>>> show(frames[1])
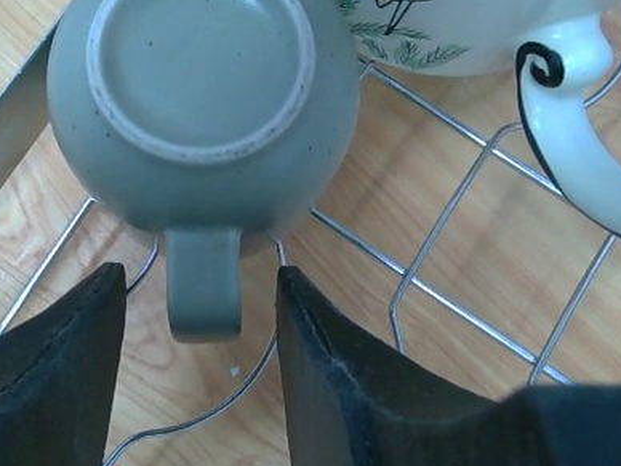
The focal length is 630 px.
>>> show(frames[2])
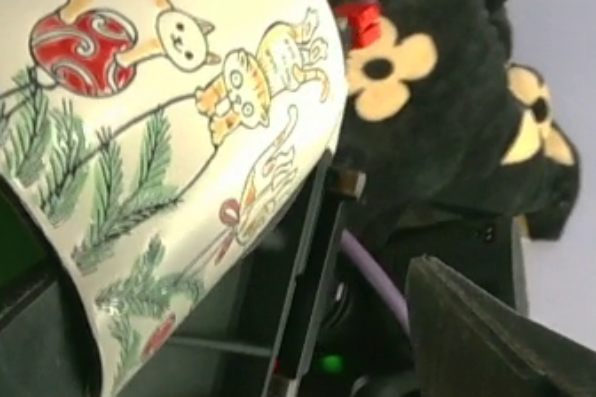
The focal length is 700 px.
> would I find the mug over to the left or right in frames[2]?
Left
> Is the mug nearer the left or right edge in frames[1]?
Left
